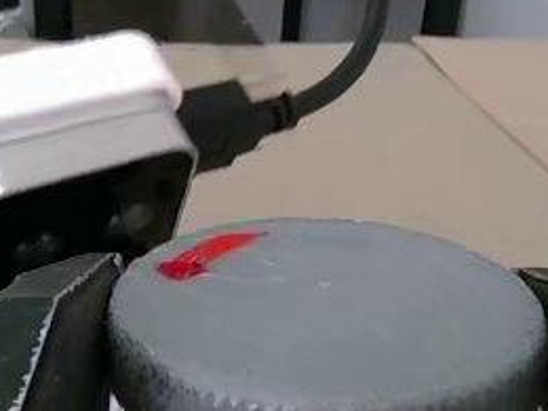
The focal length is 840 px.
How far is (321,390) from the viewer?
0.076m

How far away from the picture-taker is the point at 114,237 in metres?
0.153

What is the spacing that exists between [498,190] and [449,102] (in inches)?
5.90

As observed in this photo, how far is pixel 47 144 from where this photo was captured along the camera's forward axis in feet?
0.442

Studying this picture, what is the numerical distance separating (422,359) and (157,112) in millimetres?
77

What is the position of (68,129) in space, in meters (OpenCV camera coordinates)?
(-0.034, -0.013, 0.137)

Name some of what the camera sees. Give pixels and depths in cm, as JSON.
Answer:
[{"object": "lid", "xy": [329, 342], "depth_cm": 8.5}]

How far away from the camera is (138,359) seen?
0.083 meters

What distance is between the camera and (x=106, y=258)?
0.103m

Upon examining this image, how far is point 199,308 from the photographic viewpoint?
9.2 centimetres

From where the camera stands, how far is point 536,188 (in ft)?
1.774

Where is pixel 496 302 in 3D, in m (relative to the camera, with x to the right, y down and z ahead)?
(0.025, 0.011, 0.095)

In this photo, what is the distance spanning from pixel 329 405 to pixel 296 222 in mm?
52

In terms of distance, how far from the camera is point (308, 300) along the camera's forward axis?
0.095m
